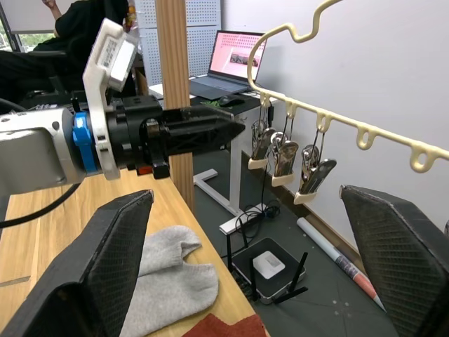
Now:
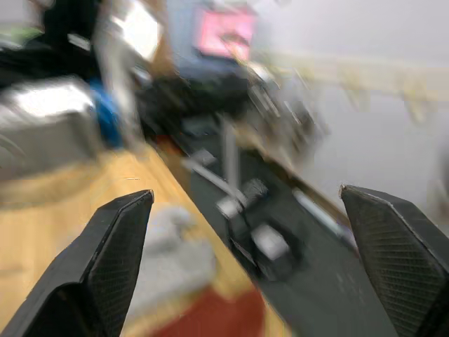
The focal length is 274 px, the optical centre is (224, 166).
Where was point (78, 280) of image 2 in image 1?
on the gripper
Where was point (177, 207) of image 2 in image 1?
[182, 225]
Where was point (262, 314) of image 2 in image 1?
out of view
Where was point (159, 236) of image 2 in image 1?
[163, 255]
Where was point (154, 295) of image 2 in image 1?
[156, 316]
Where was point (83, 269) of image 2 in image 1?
on the gripper
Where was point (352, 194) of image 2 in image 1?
on the gripper
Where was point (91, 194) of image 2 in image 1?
[97, 207]
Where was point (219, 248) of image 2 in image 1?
[223, 271]
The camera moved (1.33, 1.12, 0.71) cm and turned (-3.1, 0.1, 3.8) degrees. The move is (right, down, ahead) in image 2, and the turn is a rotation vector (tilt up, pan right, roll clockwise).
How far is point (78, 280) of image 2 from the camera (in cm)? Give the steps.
Same point in image 1: it moves with the camera, so can't triangulate
Depth: about 5.7 cm
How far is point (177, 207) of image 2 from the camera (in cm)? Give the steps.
Same point in image 1: (182, 225)
Lens distortion: small
Without the rotation = (182, 225) rotated by (3.1, -0.1, -3.8) degrees = (185, 212)
Shift in x = 185 - 177 = 8 px, too small to triangulate
Depth: about 43.1 cm
